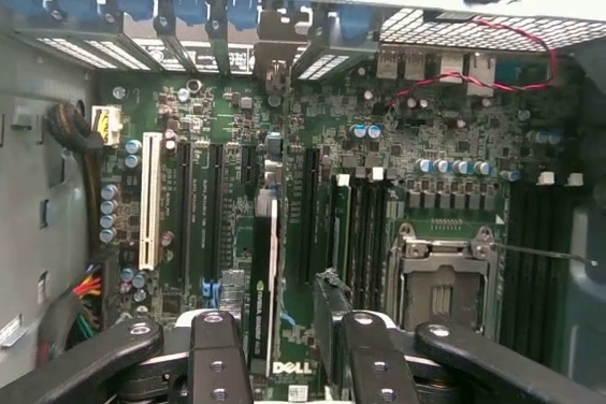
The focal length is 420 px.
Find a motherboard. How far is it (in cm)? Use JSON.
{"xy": [242, 190], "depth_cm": 27.8}
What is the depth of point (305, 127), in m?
0.279
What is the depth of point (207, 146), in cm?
27.5
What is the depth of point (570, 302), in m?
0.290
